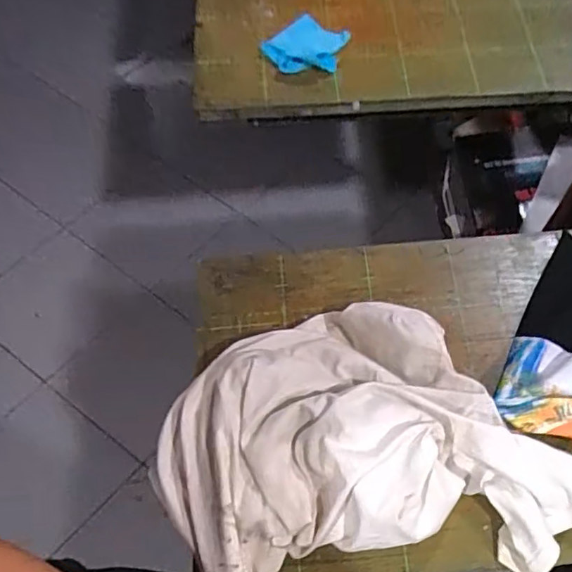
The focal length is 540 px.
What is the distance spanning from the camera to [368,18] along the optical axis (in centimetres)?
94.5

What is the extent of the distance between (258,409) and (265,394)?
0.016m

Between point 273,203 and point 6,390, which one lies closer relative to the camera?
point 6,390

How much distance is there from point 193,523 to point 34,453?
4.132 ft

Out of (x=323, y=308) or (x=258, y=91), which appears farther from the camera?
(x=258, y=91)

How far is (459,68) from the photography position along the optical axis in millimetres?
842

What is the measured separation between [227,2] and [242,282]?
0.476 metres

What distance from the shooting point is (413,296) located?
0.627 metres

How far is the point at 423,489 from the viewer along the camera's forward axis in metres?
0.427

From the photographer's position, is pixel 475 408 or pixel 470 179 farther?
pixel 470 179

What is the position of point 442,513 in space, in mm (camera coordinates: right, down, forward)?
(136, 201, 439)

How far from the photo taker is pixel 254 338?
1.885 feet

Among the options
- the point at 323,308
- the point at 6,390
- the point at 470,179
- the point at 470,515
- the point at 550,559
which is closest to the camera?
the point at 550,559

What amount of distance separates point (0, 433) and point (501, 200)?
142.0 cm

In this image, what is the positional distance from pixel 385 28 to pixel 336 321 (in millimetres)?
572

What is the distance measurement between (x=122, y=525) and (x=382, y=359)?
3.759ft

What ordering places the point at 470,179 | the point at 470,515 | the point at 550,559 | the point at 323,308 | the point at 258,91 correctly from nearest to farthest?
the point at 550,559 < the point at 470,515 < the point at 323,308 < the point at 258,91 < the point at 470,179

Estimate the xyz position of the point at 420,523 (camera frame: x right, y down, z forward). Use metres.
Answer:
(0.114, 0.206, 0.432)

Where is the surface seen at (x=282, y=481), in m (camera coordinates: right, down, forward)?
(-0.004, 0.166, 0.449)

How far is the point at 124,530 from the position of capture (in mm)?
1401

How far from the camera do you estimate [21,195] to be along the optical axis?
2264mm

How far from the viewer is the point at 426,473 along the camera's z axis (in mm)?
427

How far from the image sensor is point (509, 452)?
0.460 m
